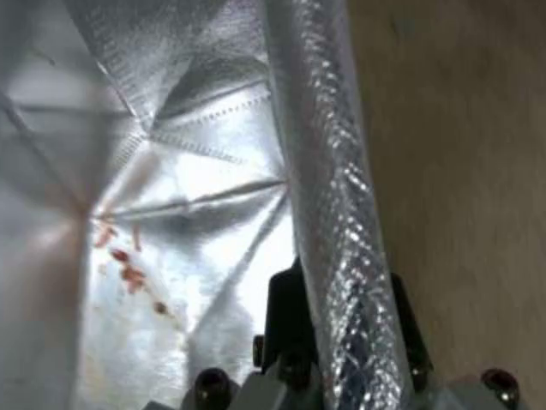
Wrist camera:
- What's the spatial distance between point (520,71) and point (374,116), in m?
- A straight line from point (520,71) to point (374,116) would be 0.242 metres long.
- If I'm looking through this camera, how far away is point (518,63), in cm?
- Looking through the camera, point (518,63) is about 57.4 centimetres away.
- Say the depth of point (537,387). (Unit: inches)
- Relative to the camera, point (537,387) sits at a depth of 13.5 inches.
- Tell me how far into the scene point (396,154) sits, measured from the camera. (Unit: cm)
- The camera sees point (396,154) at a depth of 46.5 centimetres.
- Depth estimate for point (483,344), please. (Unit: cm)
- Point (483,344) has a depth from the camera of 35.8 centimetres.
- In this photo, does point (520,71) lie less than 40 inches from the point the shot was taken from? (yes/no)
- Yes.
